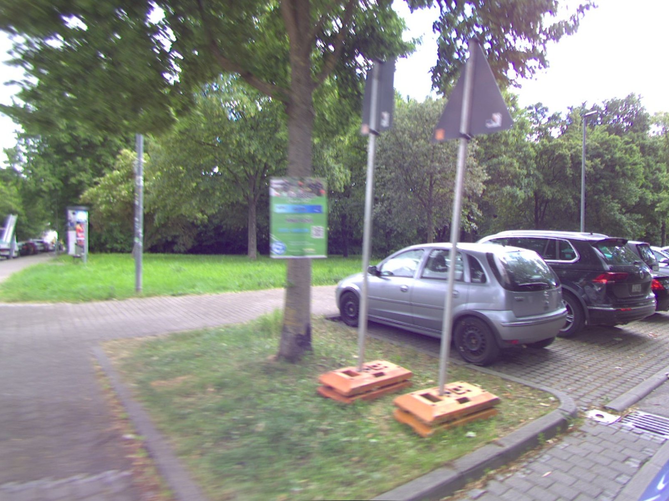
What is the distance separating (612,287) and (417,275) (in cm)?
292

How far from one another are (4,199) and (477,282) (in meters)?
76.9

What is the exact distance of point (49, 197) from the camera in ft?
146

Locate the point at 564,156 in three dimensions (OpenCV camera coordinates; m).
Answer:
(17.10, -6.70, 29.90)

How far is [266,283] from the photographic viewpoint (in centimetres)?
1102

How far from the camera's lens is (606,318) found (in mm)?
5986

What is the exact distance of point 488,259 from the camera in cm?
503

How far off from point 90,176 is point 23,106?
38.3 m

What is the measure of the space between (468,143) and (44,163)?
42.8 m

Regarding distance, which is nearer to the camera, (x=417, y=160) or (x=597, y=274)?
(x=597, y=274)

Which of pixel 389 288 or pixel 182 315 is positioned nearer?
pixel 389 288

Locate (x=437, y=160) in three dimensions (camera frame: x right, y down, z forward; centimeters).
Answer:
(463, -387, 1818)

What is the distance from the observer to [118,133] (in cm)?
639

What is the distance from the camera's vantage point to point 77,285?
8.87 m

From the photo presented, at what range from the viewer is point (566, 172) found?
3170 cm

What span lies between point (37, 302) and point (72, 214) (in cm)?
3276

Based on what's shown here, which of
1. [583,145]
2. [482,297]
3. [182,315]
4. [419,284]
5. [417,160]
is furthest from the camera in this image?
[583,145]

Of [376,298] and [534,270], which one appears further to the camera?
[376,298]

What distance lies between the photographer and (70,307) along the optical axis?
739cm

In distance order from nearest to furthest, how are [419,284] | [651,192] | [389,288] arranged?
[419,284] < [389,288] < [651,192]

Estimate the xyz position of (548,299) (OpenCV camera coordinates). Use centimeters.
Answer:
(266, 59, 502)

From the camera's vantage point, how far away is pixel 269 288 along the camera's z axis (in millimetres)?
10172

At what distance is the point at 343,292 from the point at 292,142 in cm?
332
